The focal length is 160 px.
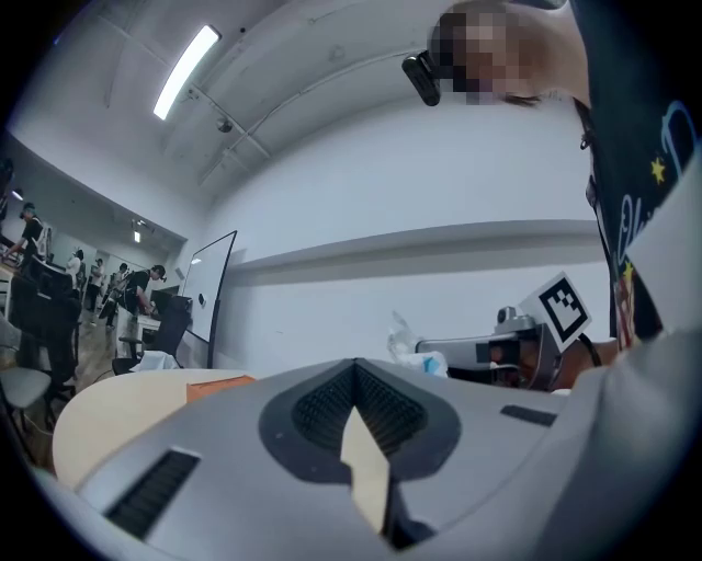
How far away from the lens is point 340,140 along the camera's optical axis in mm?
1210

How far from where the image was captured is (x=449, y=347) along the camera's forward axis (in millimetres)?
147

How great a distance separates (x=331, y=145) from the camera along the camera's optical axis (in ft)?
4.08

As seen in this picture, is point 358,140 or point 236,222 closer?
point 358,140

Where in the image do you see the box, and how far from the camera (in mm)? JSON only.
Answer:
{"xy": [222, 384], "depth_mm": 433}

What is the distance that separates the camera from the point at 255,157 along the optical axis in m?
1.78

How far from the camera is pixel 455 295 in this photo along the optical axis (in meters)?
0.68

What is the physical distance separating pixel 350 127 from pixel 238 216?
151.0cm

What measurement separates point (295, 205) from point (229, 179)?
2.20m

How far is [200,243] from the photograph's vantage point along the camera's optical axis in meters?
2.10

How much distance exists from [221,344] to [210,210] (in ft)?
8.55

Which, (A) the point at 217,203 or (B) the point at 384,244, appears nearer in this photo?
(B) the point at 384,244

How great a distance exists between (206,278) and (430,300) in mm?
1738

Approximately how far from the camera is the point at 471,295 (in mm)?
652

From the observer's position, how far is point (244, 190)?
1.83m

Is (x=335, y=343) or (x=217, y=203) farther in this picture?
(x=217, y=203)

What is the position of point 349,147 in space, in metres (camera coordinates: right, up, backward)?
(-0.027, 1.068, -1.115)

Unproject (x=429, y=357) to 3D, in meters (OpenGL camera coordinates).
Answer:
(0.074, -0.076, -0.144)
